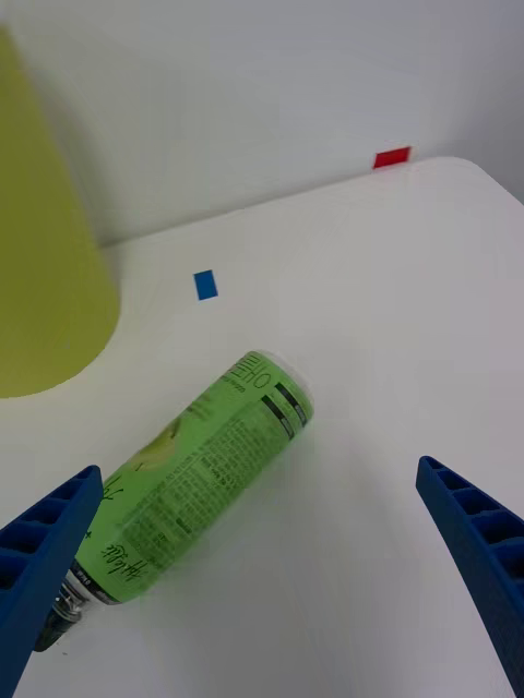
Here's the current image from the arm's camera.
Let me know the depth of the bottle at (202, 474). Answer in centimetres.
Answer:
24.4 cm.
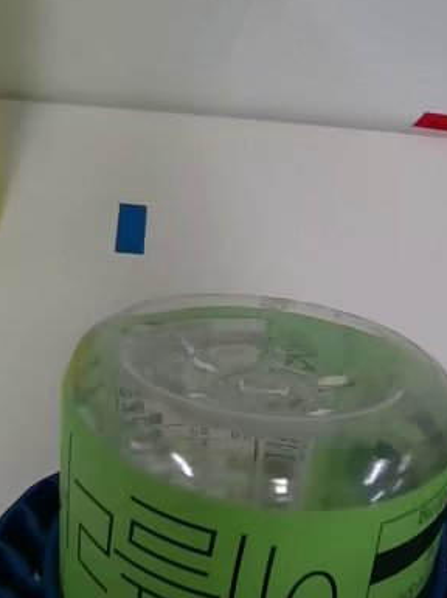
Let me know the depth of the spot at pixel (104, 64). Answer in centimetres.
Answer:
41.8 cm.
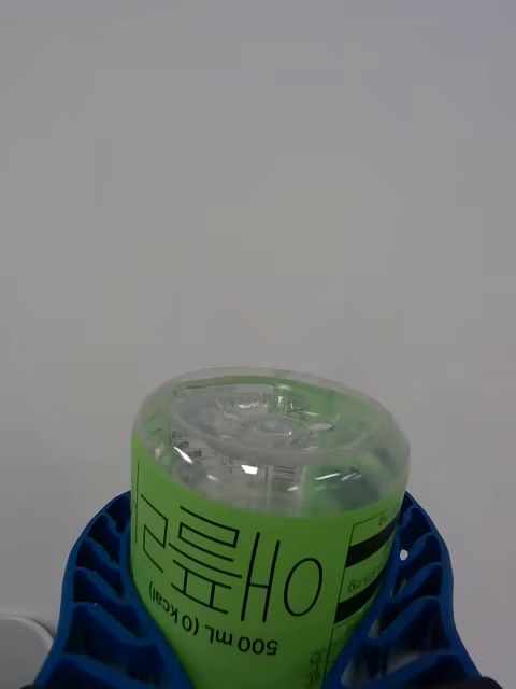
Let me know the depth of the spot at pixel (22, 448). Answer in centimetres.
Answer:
36.7 cm.
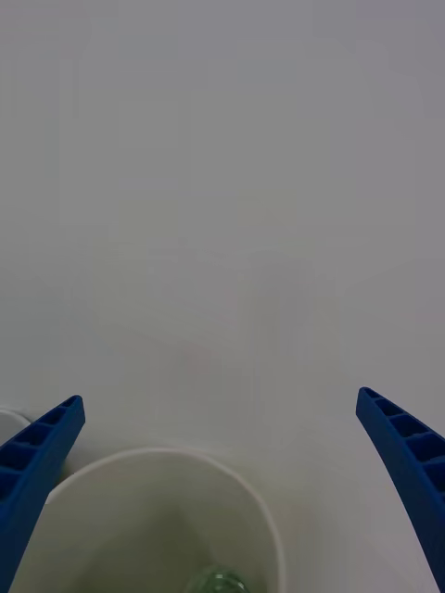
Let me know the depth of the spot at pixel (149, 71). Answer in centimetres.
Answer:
29.6 cm.
